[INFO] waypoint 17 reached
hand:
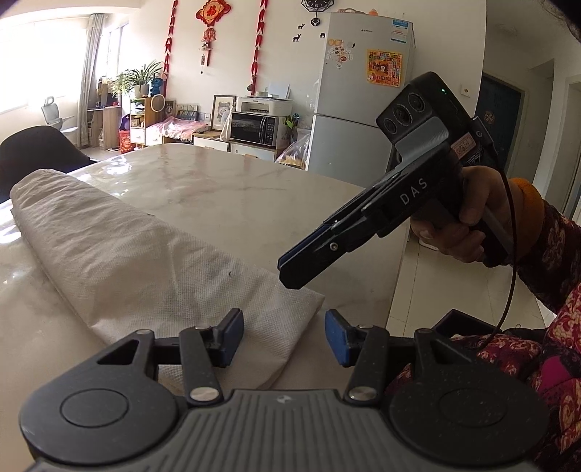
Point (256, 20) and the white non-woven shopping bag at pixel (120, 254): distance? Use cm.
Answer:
The distance is about 280.3 centimetres.
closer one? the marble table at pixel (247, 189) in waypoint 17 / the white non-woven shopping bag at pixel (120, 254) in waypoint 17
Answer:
The white non-woven shopping bag is nearer the lens.
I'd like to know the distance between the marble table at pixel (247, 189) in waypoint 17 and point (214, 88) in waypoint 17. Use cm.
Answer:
The distance is about 273.5 centimetres.
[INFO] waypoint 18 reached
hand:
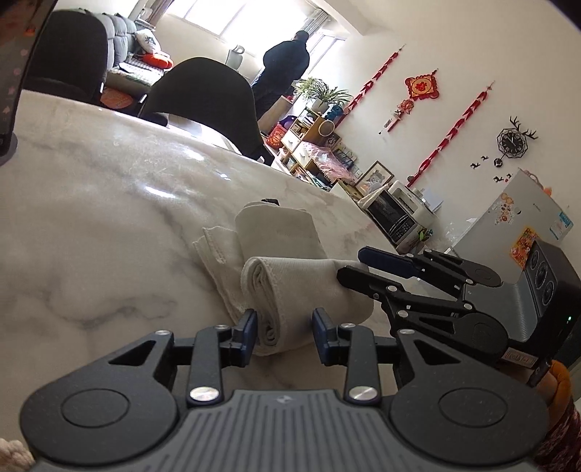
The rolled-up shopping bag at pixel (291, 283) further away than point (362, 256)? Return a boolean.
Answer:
False
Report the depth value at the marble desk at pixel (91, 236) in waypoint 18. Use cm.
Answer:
14.7 centimetres.
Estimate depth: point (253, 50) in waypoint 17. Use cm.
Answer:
About 207.1 centimetres.
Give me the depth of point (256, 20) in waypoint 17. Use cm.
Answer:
189.2 centimetres.
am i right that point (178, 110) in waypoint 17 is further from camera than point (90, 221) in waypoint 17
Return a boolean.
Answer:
True
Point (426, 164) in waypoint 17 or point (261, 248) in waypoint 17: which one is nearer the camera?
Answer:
It looks like point (426, 164) in waypoint 17 is nearer.
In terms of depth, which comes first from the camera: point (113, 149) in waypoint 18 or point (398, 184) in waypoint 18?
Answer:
Closer: point (113, 149) in waypoint 18
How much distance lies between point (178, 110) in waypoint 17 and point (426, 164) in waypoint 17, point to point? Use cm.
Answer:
~341.5 centimetres
